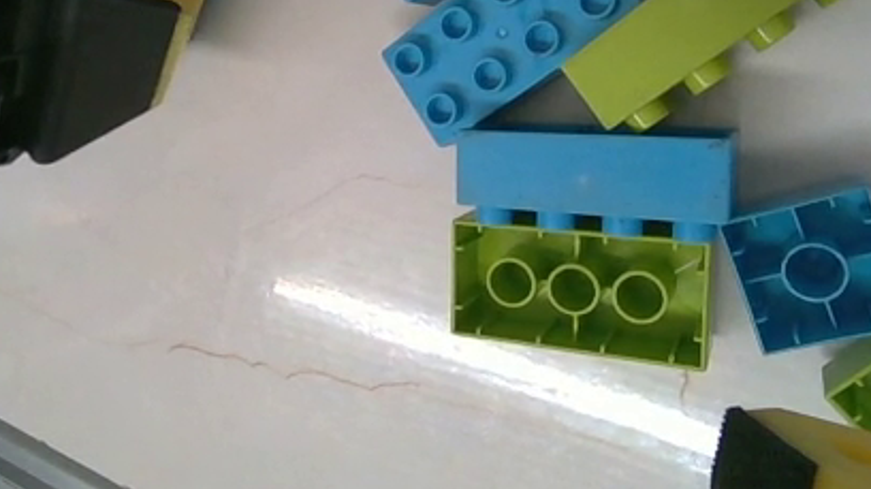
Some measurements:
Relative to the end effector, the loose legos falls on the right.
